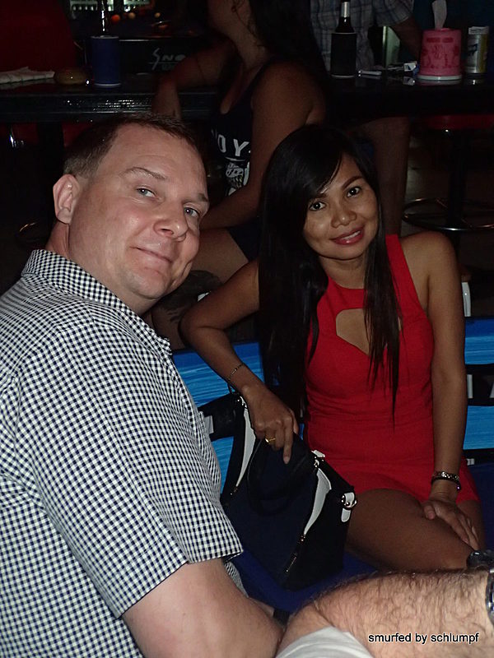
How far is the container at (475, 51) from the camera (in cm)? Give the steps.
Edge pixels: (479, 26), (474, 75)
True size ≈ 16.0 cm
Apparent size = √((479 − 474)² + (75 − 26)²) = 49 px
Focal length ≈ 820 px
Depth = focal length × true size / apparent size = 820 × 16.0 / 49 = 267.8 cm
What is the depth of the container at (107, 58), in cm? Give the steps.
Edge pixels: (104, 35), (106, 87)
True size ≈ 15.3 cm
Apparent size = √((106 − 104)² + (87 − 35)²) = 52 px
Depth = focal length × true size / apparent size = 820 × 15.3 / 52 = 241.3 cm
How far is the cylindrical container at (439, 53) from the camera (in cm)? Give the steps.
Edge pixels: (439, 29), (439, 83)
True size ≈ 15.9 cm
Apparent size = 83 − 29 = 54 px
Depth = focal length × true size / apparent size = 820 × 15.9 / 54 = 241.4 cm
